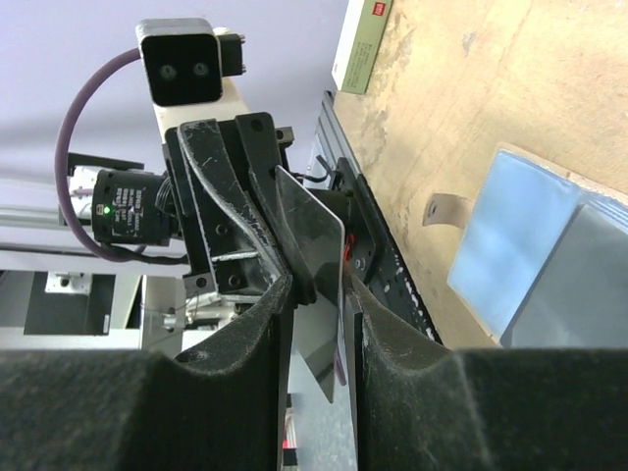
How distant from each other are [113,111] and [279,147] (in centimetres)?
55.4

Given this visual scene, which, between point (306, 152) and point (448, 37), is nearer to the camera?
point (448, 37)

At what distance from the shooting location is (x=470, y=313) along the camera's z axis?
25.7 cm

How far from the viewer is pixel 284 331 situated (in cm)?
11.4

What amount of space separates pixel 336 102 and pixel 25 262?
0.927 metres

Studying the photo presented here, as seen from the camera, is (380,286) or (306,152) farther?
(306,152)

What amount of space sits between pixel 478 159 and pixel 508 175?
49 millimetres

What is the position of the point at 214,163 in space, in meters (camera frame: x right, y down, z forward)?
(-0.056, -0.041, 0.205)

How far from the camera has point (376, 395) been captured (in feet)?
0.228

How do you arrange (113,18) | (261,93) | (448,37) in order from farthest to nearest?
1. (261,93)
2. (113,18)
3. (448,37)

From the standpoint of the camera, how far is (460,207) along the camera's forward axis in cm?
26.0

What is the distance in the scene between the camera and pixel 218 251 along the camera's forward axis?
21.6cm

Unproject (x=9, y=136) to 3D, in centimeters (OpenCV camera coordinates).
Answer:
(-54.6, -18.2, 66.8)

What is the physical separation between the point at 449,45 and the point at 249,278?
241 millimetres

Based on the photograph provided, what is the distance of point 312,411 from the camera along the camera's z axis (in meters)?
0.605

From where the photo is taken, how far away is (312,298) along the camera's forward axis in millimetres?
155

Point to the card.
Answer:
[314, 235]

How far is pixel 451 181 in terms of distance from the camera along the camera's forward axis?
0.287 meters
